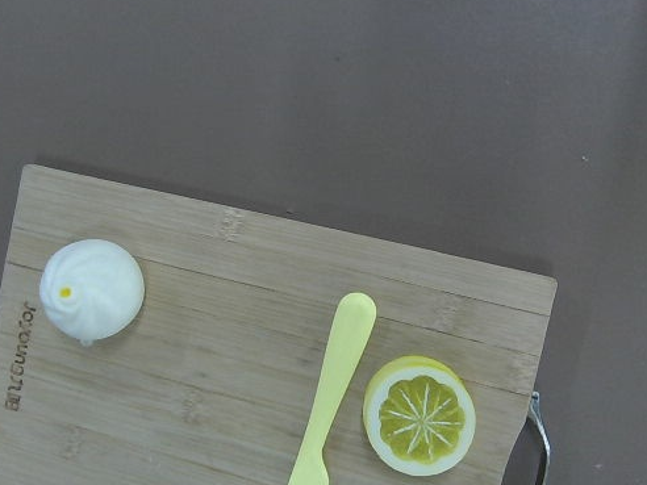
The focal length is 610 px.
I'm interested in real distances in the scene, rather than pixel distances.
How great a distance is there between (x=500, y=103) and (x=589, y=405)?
6.97 inches

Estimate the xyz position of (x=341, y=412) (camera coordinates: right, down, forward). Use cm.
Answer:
(1.0, 9.6, 34.4)

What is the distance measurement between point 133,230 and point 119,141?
0.06 m

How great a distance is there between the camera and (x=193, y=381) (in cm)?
36.5

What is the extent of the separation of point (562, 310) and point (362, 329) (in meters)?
0.11

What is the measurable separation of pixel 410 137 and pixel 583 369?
164 mm

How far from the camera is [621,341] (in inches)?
13.00

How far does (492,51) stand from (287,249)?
16.2cm

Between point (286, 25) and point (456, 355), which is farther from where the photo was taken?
point (286, 25)

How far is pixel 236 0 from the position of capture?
0.38m

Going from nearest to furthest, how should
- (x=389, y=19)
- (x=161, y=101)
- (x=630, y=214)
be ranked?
1. (x=630, y=214)
2. (x=389, y=19)
3. (x=161, y=101)

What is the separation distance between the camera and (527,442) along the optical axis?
33.8 centimetres

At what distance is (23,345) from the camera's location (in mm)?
390

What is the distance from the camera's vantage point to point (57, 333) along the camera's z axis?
0.39 metres

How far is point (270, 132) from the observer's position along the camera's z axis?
14.70 inches

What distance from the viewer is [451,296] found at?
13.11 inches

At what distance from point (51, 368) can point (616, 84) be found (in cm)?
37.4

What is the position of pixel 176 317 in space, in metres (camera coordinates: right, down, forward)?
(-0.088, 0.045, 0.367)

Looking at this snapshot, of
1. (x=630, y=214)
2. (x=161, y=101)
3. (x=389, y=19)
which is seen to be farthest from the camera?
(x=161, y=101)

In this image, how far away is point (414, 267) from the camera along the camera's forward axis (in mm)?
337

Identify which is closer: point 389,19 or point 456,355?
point 456,355

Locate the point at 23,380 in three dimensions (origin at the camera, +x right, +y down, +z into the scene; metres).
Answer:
(-0.190, 0.088, 0.390)
